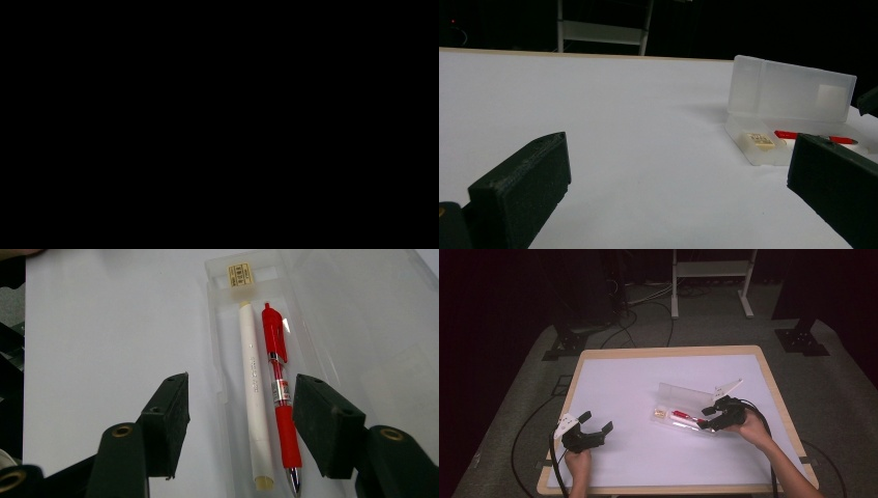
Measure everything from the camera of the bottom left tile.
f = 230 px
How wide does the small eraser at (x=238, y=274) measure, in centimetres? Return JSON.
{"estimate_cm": 2.0}
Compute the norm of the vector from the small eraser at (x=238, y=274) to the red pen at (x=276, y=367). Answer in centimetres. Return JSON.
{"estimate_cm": 10.1}
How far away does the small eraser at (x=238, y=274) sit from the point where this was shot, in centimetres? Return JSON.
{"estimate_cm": 20.9}
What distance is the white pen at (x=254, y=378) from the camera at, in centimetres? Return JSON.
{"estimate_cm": 16.2}
